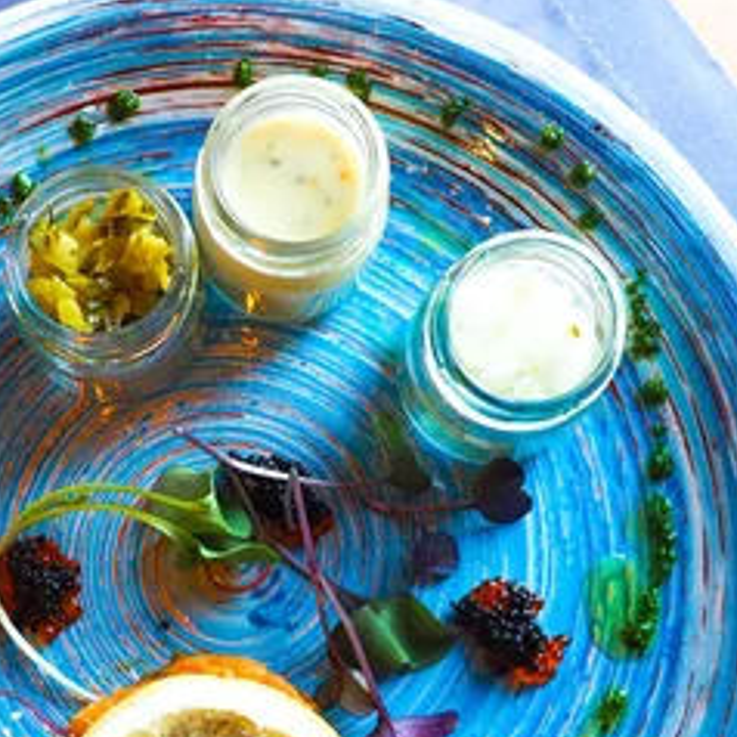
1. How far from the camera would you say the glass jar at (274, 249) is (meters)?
0.463
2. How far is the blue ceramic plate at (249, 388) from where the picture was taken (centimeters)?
50.3
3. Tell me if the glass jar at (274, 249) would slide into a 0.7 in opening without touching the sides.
nope
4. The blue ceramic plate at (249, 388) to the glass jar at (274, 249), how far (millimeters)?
49
